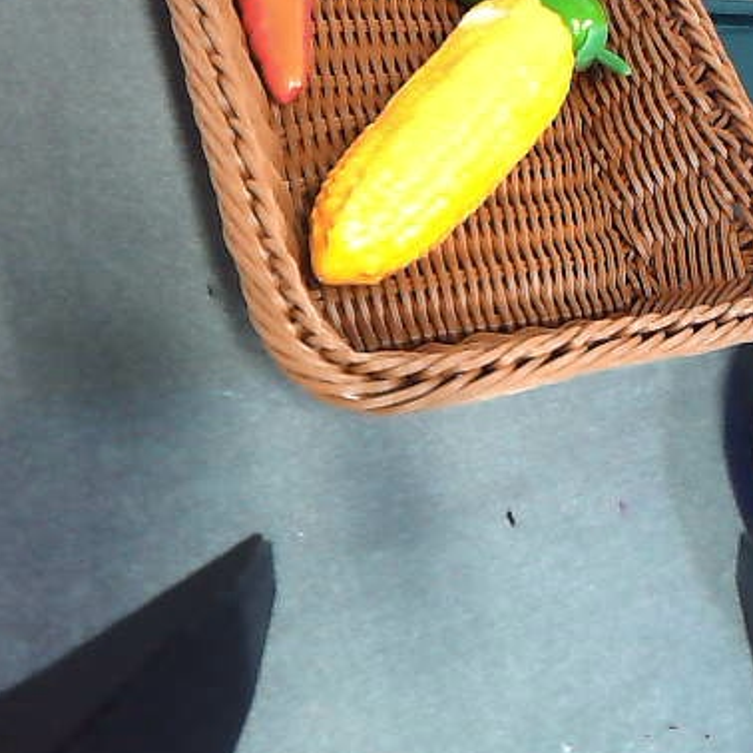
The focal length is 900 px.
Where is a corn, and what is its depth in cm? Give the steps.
Location: (475, 108)
Endpoints: (388, 102), (490, 192)
Apparent size = √((490 − 388)² + (192 − 102)²) = 136 px
Real size ≈ 4.4 cm
Depth = focal length × real size / apparent size = 900 × 4.4 / 136 = 29.1 cm
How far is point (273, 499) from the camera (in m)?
0.282
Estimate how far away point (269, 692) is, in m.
0.260
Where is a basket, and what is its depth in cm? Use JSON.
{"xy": [646, 236], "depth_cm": 35.3}
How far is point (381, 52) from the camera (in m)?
0.353
